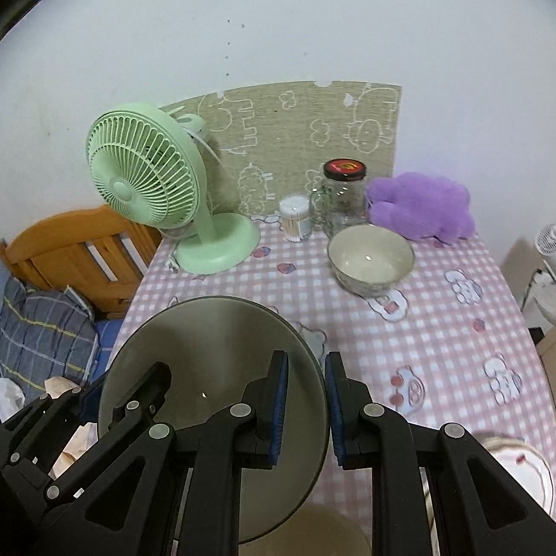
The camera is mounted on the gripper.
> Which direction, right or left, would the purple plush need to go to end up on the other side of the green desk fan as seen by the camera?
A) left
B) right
A
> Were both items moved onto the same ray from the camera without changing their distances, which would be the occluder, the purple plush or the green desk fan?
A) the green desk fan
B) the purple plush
A
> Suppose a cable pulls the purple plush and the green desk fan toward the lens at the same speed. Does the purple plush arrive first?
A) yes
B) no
B
